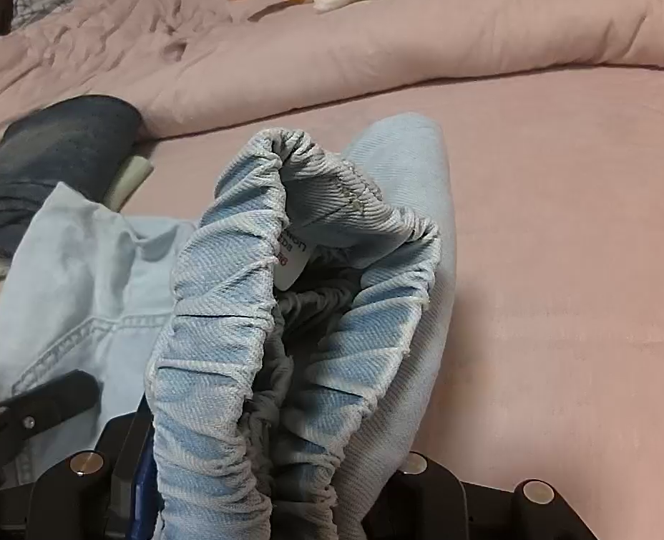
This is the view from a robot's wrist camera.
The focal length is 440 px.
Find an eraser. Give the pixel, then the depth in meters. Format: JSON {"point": null, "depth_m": null}
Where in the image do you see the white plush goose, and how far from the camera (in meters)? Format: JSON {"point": null, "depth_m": null}
How far from the camera would you say the bunched waistband near <248, 349> is, in meters? Format: JSON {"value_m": 0.067}
